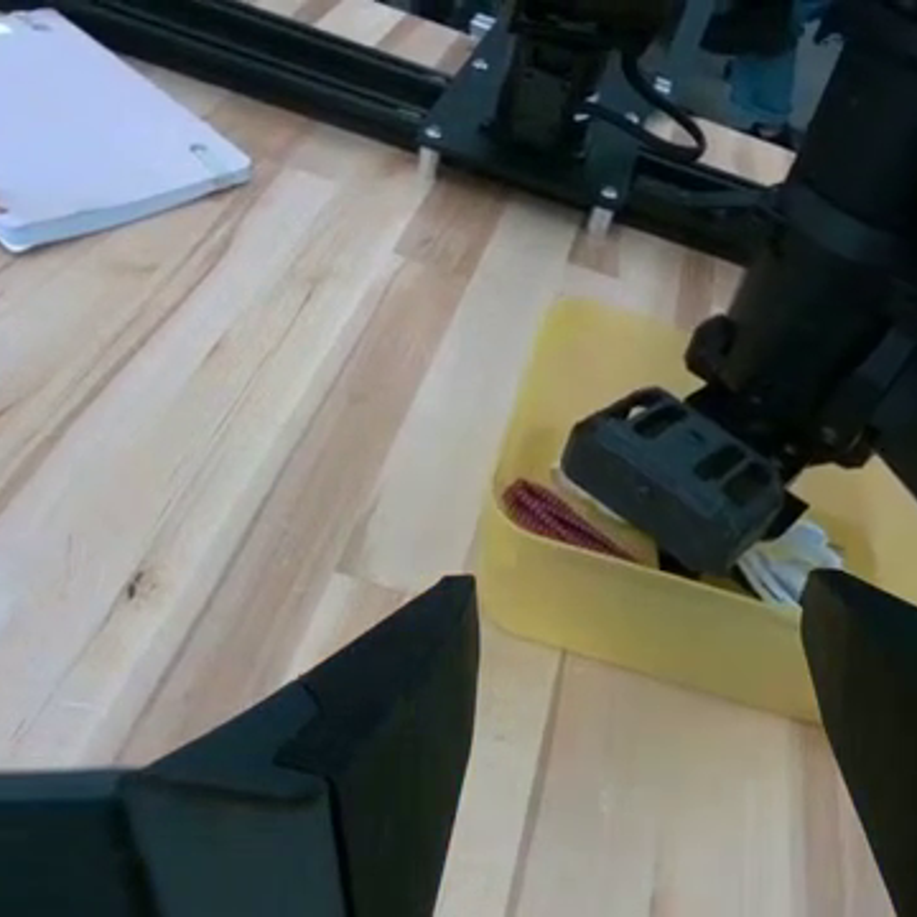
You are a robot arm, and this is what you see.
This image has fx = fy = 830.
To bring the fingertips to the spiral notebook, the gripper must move 25.4 centimeters to the left, 6.4 centimeters up and 32.5 centimeters forward.
